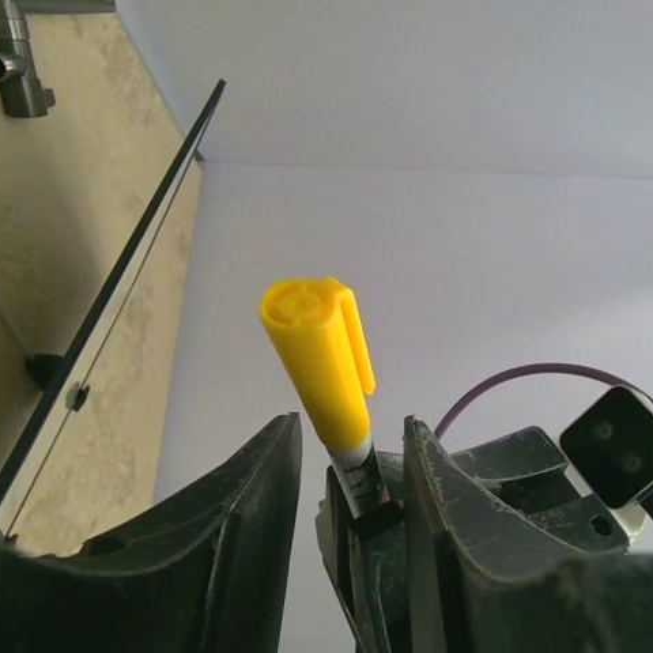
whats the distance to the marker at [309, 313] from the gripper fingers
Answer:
0.068 metres
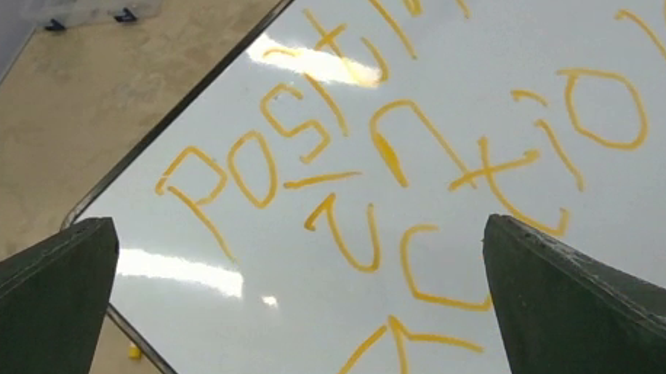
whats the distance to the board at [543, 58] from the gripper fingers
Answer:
0.274 metres
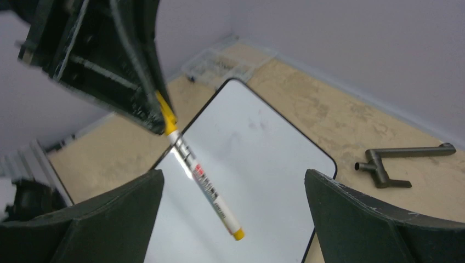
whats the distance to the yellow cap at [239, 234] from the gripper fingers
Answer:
0.065 metres
